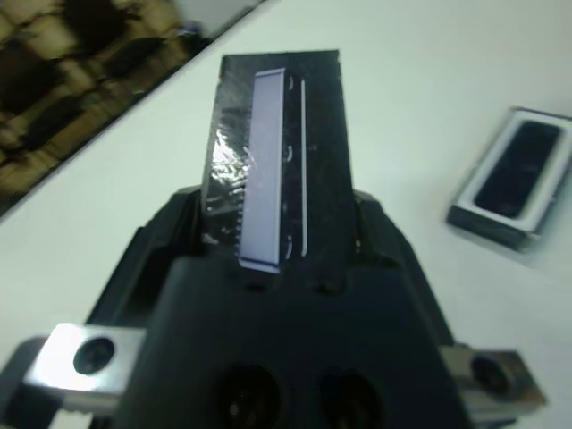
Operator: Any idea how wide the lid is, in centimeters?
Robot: 5.3
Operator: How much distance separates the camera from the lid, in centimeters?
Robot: 9.5
